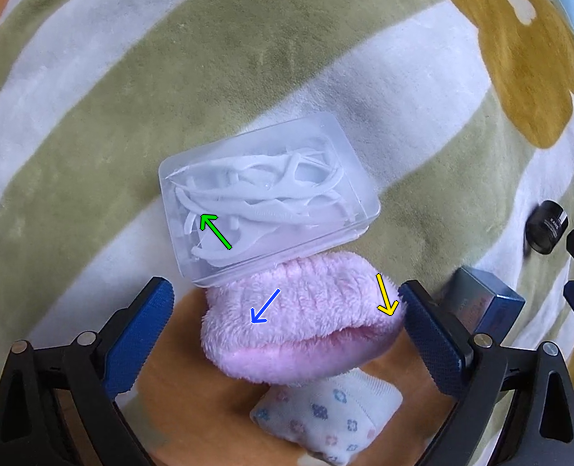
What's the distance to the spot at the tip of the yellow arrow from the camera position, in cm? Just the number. 9.7
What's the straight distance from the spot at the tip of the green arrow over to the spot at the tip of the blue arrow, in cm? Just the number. 4.3
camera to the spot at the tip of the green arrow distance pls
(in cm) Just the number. 10.3
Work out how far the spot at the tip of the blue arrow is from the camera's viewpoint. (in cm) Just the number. 9.2
